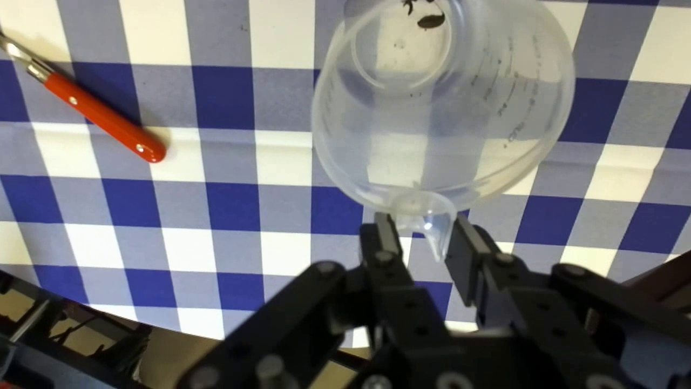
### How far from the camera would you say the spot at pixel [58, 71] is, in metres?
roughly 0.26 metres

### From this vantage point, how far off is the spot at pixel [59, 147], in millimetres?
roughly 289 millimetres

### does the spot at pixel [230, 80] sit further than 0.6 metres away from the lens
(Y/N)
N

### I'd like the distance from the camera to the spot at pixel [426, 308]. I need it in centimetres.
roughly 10 centimetres

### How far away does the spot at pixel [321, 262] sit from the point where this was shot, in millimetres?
roughly 122 millimetres

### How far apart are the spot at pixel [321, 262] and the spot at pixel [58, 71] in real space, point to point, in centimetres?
roughly 25 centimetres

